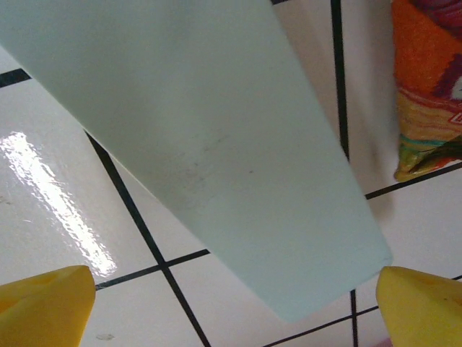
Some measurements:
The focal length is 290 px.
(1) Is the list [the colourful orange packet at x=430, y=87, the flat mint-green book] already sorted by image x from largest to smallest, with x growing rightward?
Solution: yes
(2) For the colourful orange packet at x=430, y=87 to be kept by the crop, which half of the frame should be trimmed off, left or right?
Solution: left
